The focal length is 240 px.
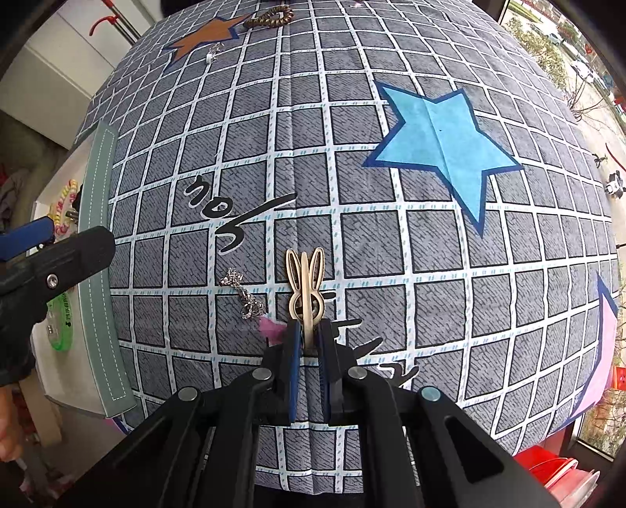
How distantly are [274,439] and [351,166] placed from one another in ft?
0.558

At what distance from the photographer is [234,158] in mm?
145

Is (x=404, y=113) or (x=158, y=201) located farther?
(x=158, y=201)

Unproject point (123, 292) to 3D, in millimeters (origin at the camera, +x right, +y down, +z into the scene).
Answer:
(-146, 20, 150)

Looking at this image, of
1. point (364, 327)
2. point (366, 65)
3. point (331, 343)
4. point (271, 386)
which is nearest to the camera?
point (271, 386)

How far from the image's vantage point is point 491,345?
0.345 feet

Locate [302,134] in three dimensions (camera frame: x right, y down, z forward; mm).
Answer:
(-3, -86, 139)

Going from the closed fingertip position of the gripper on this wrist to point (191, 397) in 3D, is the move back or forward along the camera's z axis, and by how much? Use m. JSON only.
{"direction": "back", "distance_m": 0.066}

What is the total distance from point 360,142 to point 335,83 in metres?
0.064

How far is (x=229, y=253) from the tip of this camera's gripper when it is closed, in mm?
65

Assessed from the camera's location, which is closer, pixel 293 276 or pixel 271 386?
pixel 271 386

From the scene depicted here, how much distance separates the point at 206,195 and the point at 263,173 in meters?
0.042

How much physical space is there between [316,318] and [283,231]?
1.99 inches

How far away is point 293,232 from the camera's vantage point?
13.1 cm

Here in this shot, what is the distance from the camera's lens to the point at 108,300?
0.148m

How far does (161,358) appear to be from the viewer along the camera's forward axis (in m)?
0.136

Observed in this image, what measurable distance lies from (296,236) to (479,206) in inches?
4.41

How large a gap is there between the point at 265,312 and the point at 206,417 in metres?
0.071

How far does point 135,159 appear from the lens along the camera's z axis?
166mm

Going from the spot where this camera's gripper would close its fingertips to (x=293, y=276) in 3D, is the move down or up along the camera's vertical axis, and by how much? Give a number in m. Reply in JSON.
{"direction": "up", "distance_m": 0.031}

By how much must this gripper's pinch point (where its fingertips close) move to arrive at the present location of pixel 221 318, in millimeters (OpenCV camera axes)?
(-51, -6, 3)

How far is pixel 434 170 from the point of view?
0.122 m

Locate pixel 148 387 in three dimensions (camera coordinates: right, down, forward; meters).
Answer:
(-0.119, 0.091, 0.135)

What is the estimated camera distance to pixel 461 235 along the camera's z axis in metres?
0.115

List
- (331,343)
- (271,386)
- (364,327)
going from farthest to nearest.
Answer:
(364,327) > (331,343) > (271,386)

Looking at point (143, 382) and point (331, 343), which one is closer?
point (331, 343)

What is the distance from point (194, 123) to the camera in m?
0.158
